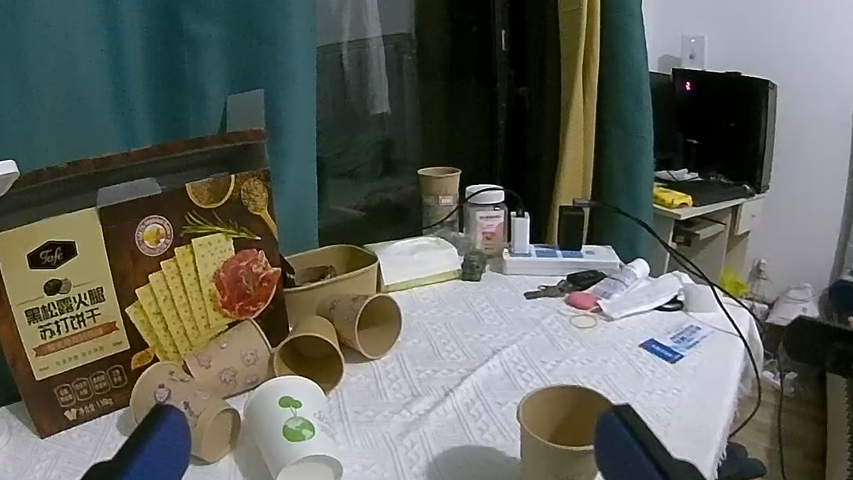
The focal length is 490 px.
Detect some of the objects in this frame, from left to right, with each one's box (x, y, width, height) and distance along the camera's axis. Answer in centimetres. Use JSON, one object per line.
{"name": "brown paper cup", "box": [130, 363, 110, 100], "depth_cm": 37.6}
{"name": "brown paper cup", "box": [185, 320, 87, 77], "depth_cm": 46.2}
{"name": "brown paper cup", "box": [273, 316, 72, 77], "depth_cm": 49.1}
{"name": "brown paper cup", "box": [322, 294, 80, 65], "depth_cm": 57.9}
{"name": "brown paper cup", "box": [417, 166, 44, 66], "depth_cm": 80.7}
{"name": "white plastic bottle", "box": [587, 258, 63, 42], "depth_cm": 66.2}
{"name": "black computer monitor", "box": [649, 72, 34, 99], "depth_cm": 159.4}
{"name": "black computer monitor", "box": [672, 68, 104, 125], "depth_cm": 150.9}

